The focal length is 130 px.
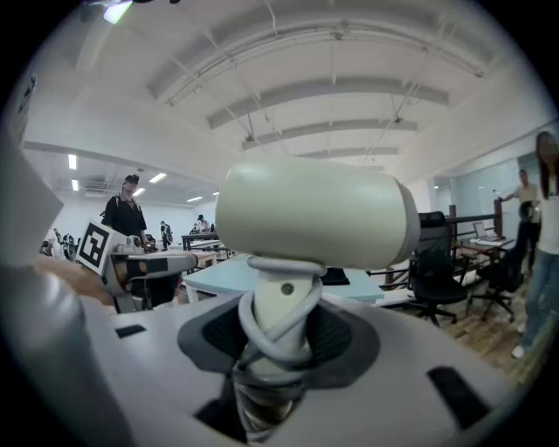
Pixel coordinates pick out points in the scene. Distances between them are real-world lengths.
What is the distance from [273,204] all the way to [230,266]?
1.156m

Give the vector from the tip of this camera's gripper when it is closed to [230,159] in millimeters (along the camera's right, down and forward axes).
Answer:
(-1597, -2140, 3646)

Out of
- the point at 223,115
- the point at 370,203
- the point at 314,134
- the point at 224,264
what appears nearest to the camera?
the point at 370,203

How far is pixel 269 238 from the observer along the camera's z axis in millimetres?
66

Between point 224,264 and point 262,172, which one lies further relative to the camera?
point 224,264

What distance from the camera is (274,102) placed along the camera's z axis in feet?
7.044

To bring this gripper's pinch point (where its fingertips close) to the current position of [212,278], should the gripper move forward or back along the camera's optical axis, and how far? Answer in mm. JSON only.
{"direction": "forward", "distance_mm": 702}

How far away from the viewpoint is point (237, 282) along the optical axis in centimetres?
74.7

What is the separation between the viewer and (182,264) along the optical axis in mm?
165

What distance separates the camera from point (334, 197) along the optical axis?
0.061 metres

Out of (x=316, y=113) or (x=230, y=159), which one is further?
(x=230, y=159)

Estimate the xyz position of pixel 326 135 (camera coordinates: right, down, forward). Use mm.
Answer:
(1477, -2935, 3699)

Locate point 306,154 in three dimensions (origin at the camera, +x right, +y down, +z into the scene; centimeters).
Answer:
(102.4, -291.1, 494.0)

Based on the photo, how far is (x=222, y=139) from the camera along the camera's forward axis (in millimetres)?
3226

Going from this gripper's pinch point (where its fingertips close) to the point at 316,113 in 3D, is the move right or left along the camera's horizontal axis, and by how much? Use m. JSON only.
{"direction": "right", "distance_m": 0.944}

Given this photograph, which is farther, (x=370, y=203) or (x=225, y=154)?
(x=225, y=154)

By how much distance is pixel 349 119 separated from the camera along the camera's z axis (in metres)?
2.888

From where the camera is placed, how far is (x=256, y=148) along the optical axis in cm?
409.9

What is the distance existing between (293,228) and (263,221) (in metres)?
0.015

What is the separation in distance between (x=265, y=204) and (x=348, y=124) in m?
4.644

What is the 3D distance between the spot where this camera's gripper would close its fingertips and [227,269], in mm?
1028

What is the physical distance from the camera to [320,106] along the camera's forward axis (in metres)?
2.494

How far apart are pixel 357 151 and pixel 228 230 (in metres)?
6.035

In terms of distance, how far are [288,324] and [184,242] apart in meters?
2.763

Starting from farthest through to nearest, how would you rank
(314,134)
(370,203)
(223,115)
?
(314,134) > (223,115) > (370,203)

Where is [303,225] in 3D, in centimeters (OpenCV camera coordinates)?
(1.1, 0.0, 6.2)

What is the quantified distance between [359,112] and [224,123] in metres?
3.454
